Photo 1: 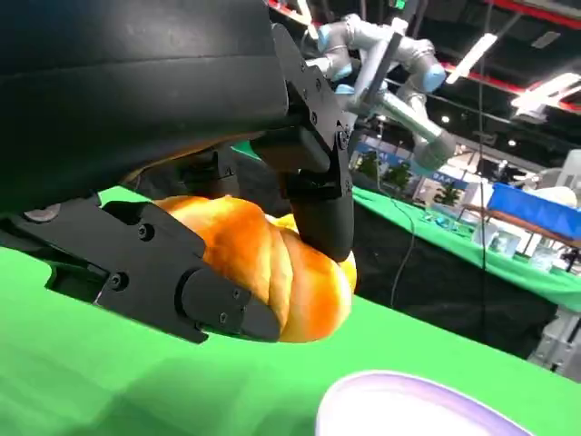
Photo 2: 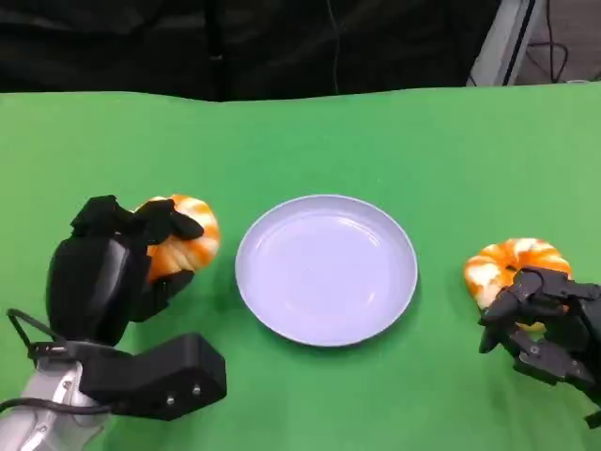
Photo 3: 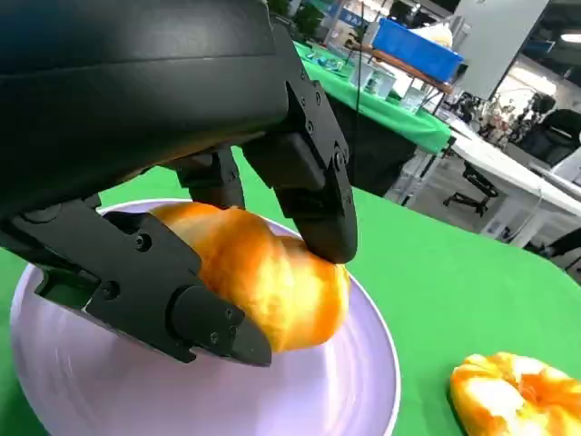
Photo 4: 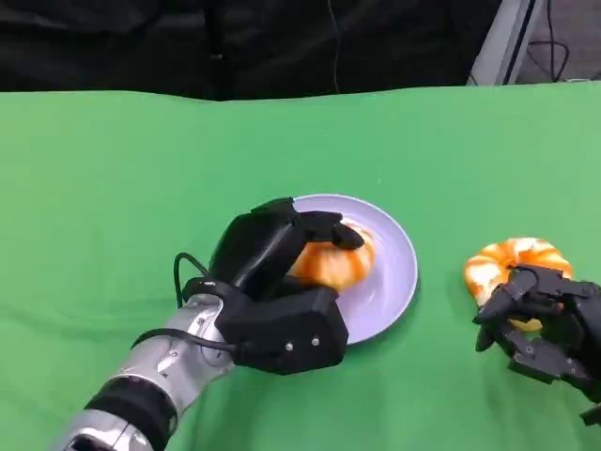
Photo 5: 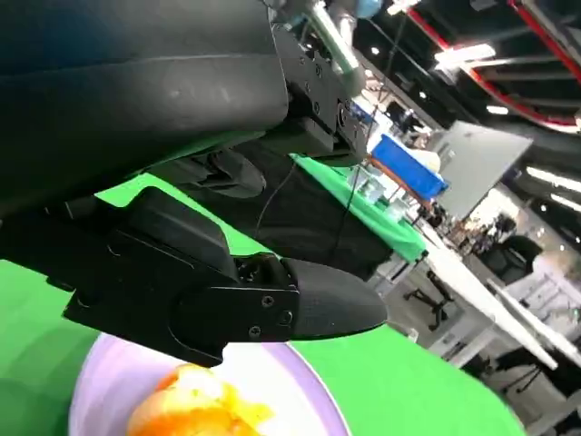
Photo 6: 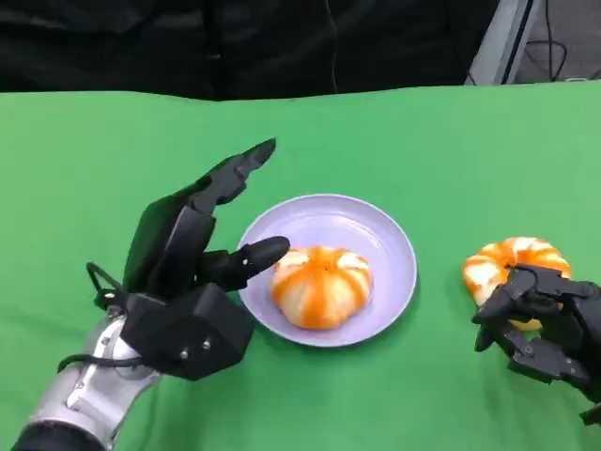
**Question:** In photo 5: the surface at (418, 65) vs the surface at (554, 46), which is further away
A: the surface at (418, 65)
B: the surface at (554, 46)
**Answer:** A

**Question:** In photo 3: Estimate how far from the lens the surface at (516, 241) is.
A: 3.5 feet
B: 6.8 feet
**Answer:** B

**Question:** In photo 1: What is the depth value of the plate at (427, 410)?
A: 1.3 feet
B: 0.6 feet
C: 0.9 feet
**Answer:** C

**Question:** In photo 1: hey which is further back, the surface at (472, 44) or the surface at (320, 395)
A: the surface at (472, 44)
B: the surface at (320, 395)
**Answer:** A

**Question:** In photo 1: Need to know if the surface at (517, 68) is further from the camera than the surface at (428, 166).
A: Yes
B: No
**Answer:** A

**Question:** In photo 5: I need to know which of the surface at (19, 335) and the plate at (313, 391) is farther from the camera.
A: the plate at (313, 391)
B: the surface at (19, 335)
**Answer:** A

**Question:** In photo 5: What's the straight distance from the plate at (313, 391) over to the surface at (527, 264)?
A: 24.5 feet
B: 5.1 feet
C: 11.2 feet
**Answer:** C

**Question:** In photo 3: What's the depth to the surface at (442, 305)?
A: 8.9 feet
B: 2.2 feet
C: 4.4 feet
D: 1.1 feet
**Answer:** D

